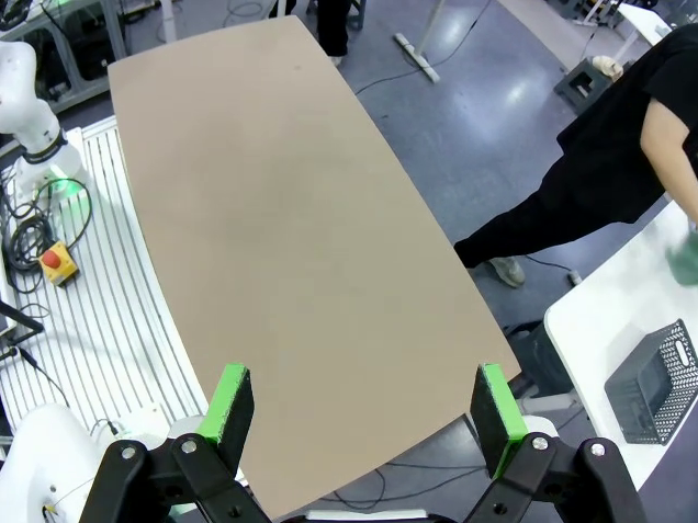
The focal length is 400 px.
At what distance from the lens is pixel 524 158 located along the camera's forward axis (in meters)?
2.302

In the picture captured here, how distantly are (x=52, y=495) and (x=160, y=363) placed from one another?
0.474 m

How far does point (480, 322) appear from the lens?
818mm

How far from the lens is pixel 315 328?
744 millimetres

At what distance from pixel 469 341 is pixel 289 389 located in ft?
1.251

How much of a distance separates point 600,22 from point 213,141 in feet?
17.912

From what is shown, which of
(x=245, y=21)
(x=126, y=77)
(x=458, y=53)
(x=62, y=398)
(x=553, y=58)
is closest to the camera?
(x=62, y=398)

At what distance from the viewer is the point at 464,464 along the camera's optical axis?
1577 millimetres

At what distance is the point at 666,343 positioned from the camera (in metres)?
0.907

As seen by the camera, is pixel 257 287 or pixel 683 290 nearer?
pixel 257 287

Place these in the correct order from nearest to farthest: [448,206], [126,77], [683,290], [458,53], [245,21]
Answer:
[126,77] → [683,290] → [448,206] → [245,21] → [458,53]

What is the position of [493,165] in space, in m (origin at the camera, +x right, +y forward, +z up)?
(0.859, 2.217, 0.578)

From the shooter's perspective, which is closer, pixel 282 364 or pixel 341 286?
pixel 282 364

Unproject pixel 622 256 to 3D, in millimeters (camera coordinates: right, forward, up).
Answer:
(820, 992, 20)

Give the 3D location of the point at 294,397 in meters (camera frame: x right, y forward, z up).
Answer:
(-0.099, 0.688, -0.247)

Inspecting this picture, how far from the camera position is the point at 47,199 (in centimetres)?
82.1

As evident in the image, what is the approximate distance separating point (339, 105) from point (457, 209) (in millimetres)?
1229

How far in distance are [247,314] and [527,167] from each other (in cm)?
214.5

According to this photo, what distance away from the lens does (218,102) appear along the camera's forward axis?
89.8 centimetres

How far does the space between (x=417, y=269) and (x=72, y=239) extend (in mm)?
847

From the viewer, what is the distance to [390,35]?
2507 millimetres

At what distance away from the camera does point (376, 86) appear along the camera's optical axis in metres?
2.268
